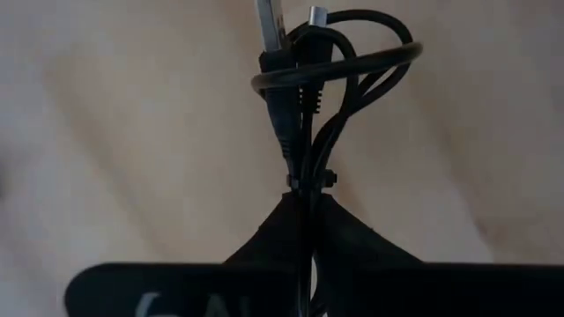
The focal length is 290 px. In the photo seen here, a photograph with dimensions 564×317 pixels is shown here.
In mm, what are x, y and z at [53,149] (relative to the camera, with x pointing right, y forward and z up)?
(-165, 202, 9)

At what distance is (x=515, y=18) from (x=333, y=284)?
14.0 cm

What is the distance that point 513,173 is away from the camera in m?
0.140

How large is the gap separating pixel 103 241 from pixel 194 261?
0.076m

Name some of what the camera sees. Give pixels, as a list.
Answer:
- black coiled cable [322, 79]

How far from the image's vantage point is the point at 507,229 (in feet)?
0.483

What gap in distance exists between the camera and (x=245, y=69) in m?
0.156

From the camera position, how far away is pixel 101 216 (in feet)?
0.682

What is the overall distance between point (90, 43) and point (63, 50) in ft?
0.072

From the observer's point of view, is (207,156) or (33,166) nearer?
(207,156)

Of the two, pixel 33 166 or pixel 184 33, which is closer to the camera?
pixel 184 33

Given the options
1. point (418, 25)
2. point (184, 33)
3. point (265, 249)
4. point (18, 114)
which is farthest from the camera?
point (18, 114)

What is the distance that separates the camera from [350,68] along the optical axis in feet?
0.273

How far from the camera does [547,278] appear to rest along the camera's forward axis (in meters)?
0.036

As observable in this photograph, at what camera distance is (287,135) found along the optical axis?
96 millimetres

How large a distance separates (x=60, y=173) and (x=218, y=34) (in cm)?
15.8

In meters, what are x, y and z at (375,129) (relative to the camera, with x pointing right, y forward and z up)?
(0.048, 0.150, 0.016)

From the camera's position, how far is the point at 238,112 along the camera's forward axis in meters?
0.163
